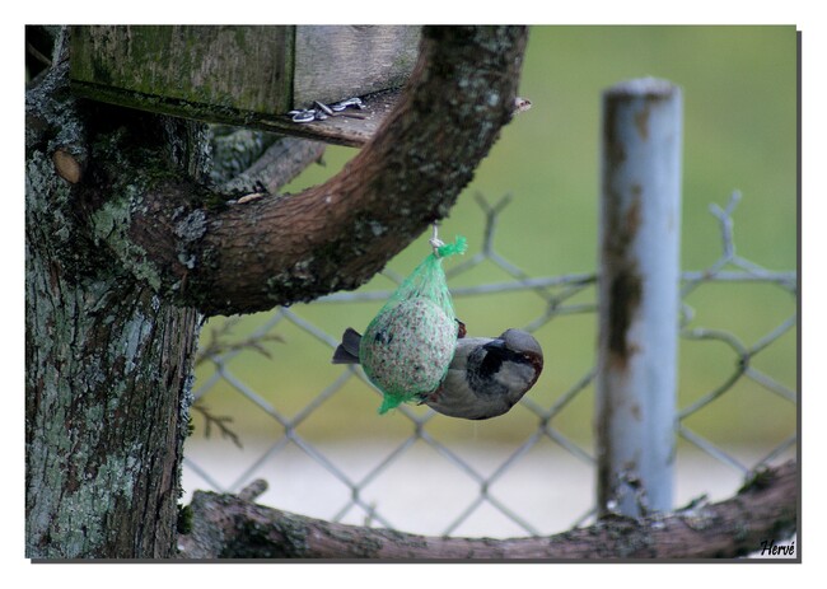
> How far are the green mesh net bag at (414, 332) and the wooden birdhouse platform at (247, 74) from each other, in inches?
They're about 7.9 inches apart.
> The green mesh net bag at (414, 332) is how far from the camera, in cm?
Close to 107.9 centimeters.
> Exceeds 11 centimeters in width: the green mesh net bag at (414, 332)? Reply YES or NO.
NO
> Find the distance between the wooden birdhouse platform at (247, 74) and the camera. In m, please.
The camera is 1.076 meters from the wooden birdhouse platform at (247, 74).
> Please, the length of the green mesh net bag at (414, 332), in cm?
Best guess, 12.6 centimeters.
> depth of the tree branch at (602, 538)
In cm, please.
About 126.1 centimeters.
